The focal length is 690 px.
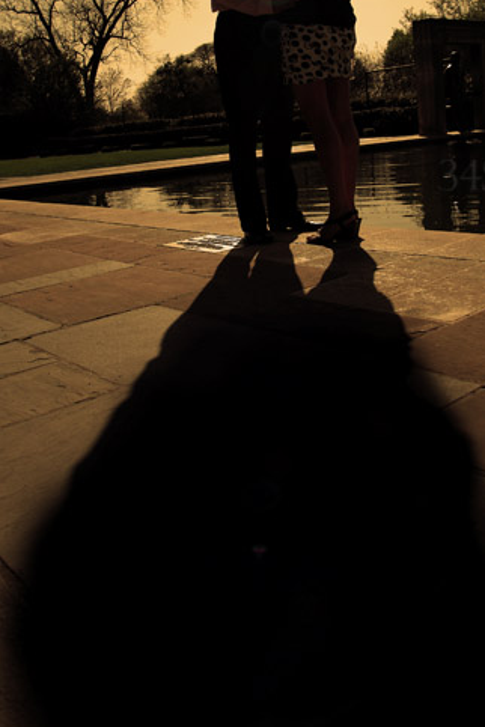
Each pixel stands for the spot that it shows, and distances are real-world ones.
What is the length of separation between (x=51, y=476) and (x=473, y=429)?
31.9 inches

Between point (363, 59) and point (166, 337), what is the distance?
43837mm

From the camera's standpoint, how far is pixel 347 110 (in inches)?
131

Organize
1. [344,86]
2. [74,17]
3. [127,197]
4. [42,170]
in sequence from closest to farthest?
[344,86] < [127,197] < [42,170] < [74,17]

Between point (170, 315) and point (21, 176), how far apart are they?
9716 millimetres

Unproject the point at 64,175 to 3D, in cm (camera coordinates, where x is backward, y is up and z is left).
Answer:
(-1006, 286, 270)

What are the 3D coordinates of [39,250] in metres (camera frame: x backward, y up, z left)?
(-3.89, 0.66, 1.15)

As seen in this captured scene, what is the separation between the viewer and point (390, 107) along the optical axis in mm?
18736

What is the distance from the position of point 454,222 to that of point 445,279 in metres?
2.22

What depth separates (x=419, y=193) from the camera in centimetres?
604

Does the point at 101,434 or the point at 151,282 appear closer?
the point at 101,434

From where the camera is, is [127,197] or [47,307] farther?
[127,197]

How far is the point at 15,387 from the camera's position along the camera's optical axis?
6.13 feet

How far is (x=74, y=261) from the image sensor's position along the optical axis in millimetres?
3488

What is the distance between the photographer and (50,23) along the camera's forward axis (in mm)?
31760

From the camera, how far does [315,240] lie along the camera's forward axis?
138 inches

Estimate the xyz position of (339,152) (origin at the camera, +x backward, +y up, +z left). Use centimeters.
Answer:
(-331, 107, -49)

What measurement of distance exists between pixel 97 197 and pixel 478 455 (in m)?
7.40

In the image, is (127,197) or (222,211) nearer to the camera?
(222,211)

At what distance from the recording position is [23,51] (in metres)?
32.4

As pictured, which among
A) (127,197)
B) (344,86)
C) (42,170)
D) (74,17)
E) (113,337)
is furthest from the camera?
(74,17)

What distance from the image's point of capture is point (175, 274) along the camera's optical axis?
298cm

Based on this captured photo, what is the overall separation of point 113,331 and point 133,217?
2.90 m
